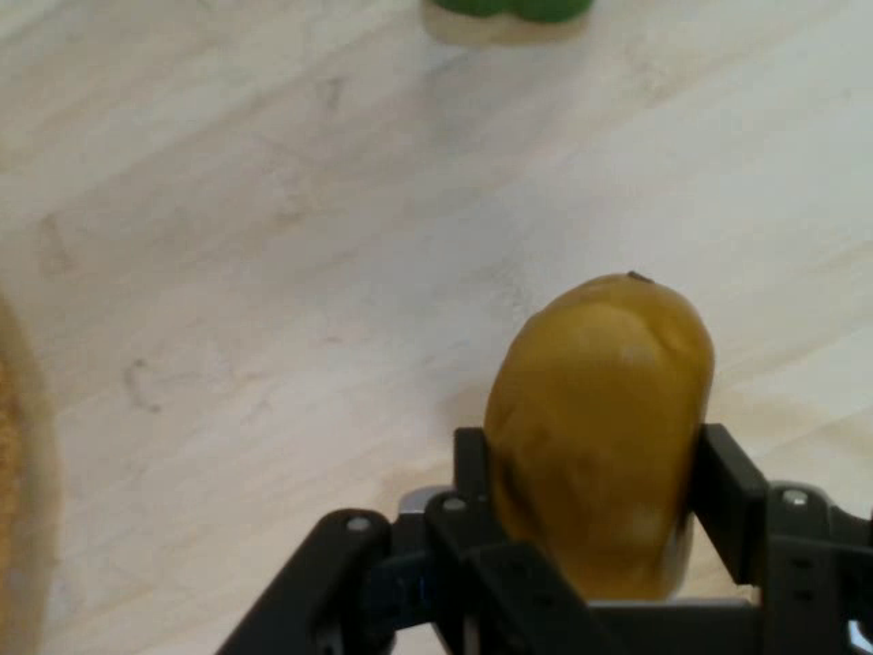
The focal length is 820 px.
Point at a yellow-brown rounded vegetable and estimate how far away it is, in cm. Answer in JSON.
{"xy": [602, 389], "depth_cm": 16.3}
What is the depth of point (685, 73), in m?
0.28
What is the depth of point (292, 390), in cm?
30.5
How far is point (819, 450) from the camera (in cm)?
27.1
